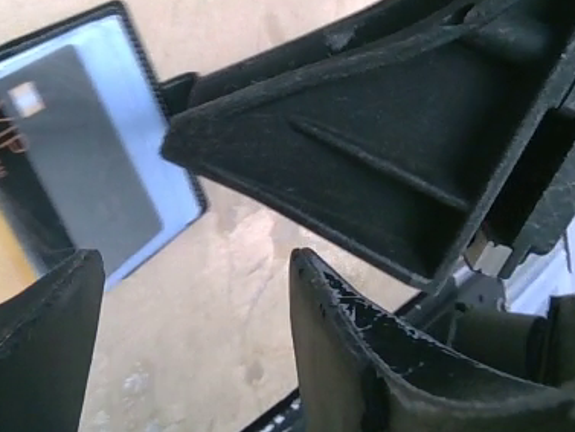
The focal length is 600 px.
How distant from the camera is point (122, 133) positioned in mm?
234

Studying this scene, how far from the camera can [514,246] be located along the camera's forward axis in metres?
0.153

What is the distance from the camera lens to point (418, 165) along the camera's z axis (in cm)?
14.9

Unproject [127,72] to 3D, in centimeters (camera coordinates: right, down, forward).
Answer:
(-6.6, -5.9, 23.6)

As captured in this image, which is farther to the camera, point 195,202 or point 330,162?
point 195,202

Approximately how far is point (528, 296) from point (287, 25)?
0.392 m

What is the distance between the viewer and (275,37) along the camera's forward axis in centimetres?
32.1

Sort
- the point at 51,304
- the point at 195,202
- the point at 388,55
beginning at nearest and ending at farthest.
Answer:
1. the point at 51,304
2. the point at 388,55
3. the point at 195,202

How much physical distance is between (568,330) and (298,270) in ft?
1.026

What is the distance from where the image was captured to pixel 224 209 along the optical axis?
29.4cm

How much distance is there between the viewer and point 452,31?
0.132m

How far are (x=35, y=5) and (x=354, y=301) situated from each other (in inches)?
6.99

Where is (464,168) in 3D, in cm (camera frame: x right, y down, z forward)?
(4.3, -1.2, 14.8)

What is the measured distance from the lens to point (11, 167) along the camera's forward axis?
19.9 centimetres

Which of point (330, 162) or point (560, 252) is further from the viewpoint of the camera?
point (560, 252)

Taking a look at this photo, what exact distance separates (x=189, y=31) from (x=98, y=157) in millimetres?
86

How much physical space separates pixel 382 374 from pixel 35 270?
16.7 centimetres

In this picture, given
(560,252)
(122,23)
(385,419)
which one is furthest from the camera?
(560,252)

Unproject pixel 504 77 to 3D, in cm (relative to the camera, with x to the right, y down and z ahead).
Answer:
(5.0, -3.2, 14.1)

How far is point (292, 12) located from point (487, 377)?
0.292 meters

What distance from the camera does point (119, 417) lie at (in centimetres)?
24.9

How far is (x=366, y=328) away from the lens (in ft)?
0.314

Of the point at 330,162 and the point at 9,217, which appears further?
the point at 9,217
